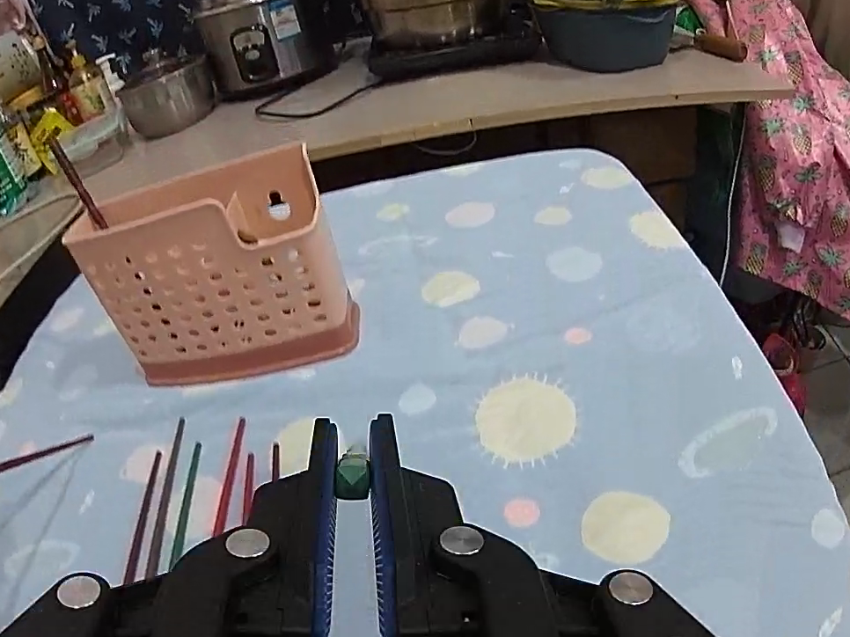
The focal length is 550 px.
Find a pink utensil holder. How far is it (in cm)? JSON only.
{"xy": [217, 272], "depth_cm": 36.3}
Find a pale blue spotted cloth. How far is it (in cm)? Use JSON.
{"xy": [550, 347], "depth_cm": 35.0}
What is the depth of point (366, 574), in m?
0.263
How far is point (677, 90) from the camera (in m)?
0.591
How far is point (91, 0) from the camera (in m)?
1.074
